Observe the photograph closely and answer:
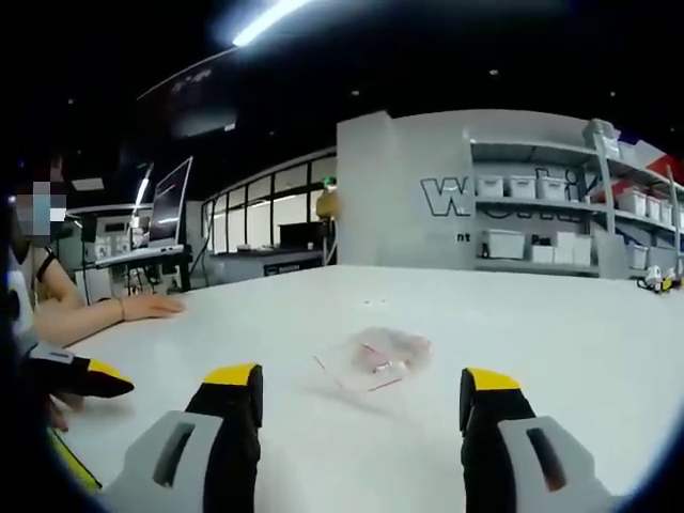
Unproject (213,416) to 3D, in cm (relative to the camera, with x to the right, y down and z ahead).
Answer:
(-5.2, 5.6, 5.7)

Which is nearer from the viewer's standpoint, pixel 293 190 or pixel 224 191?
pixel 293 190

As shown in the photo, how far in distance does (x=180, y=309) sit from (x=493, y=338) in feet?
1.79

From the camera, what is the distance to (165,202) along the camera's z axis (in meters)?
0.50

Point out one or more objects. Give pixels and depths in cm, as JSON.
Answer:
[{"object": "monitor", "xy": [171, 198], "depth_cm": 47.3}]

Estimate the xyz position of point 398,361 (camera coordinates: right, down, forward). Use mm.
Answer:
(46, 103, 222)

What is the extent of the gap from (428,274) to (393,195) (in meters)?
3.13

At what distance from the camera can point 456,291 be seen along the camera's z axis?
522 mm

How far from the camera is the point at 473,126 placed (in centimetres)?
283.6

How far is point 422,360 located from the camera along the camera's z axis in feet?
0.72

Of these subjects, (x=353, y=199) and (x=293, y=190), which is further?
(x=293, y=190)

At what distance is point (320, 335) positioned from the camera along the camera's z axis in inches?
11.71

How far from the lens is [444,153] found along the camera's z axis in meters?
3.21

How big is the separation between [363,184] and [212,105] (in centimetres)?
358.7

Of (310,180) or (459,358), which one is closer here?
(459,358)

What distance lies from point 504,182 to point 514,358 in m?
3.08

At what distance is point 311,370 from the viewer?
0.21 meters

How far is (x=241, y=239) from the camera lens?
5034 mm
